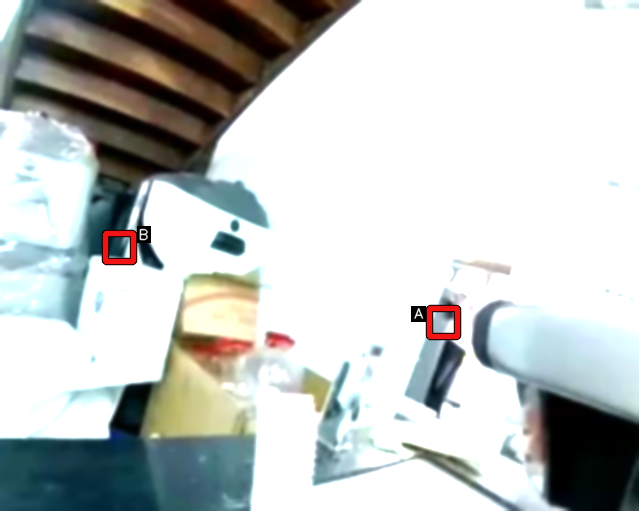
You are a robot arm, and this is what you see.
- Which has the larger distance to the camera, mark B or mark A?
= mark A
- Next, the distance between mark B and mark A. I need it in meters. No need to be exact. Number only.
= 1.7
